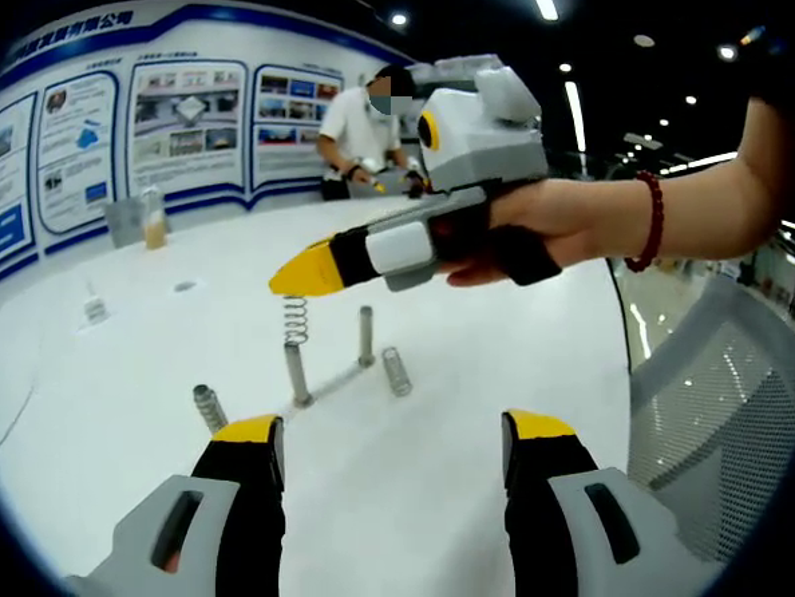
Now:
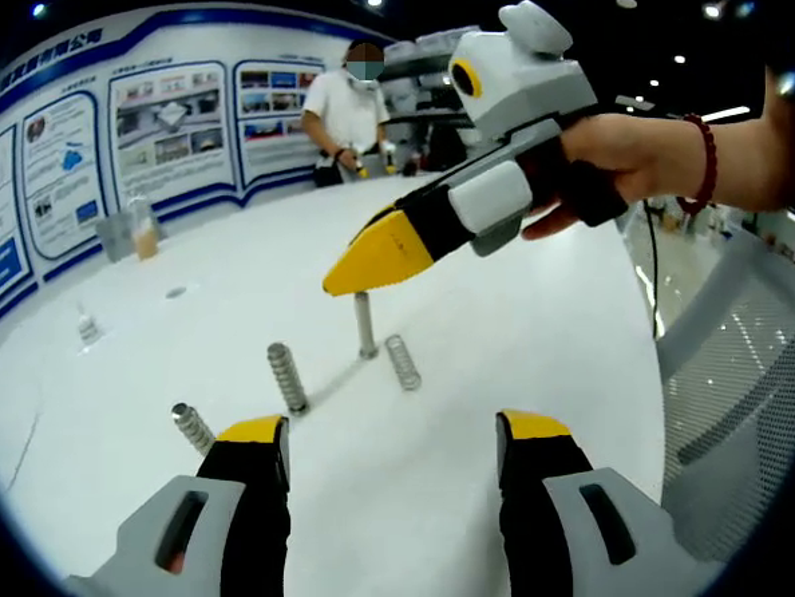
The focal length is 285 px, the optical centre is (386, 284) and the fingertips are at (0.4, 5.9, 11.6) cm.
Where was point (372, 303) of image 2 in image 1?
[375, 317]
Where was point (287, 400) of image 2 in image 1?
[295, 390]
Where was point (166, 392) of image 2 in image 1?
[172, 381]
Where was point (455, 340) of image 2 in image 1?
[445, 357]
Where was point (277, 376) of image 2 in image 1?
[289, 369]
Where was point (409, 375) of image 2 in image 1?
[401, 383]
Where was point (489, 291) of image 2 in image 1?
[481, 316]
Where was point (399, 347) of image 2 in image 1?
[394, 358]
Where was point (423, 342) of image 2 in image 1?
[416, 355]
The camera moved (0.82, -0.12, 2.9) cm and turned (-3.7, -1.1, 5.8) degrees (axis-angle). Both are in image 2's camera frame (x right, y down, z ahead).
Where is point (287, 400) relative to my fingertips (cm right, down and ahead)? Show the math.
Same point in image 1: (295, 390)
Lens distortion: significant, but it mostly cancels in the depth
Corrected for the turn = (295, 390) rotated by (3.7, 1.1, -5.8) degrees = (313, 377)
Parallax in x = 313 − 287 = 26 px
Pixels from centre = 313 − 386 = -73 px
Depth = (focal length × move right − pixels from centre × move ahead) / parallax = (285 × 0.82 − (-73) × 2.9) / 26 = (233.7 − (-211.7)) / 26 = 445.4 / 26 = 17.1 cm
Right of the camera ≈ -6.7 cm
Down from the camera ≈ 7.9 cm
From the fingertips = (right, down, depth) − fingertips = (-6.7, 7.9, 17.1) − (0.4, 5.9, 11.6) = (-7.1, 2.0, 5.5) cm
Is that point where the fingertips would close? no
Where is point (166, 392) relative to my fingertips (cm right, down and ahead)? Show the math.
Same point in image 1: (172, 381)
Lens distortion: too large to triangulate
Depth by eye ≈ 18.7 cm
Right of the camera ≈ -20.1 cm
Down from the camera ≈ 9.9 cm
From the fingertips = (right, down, depth) − fingertips = (-20.1, 9.9, 18.7) − (0.4, 5.9, 11.6) = (-20.5, 4.0, 7.1) cm
Is that point where the fingertips would close? no
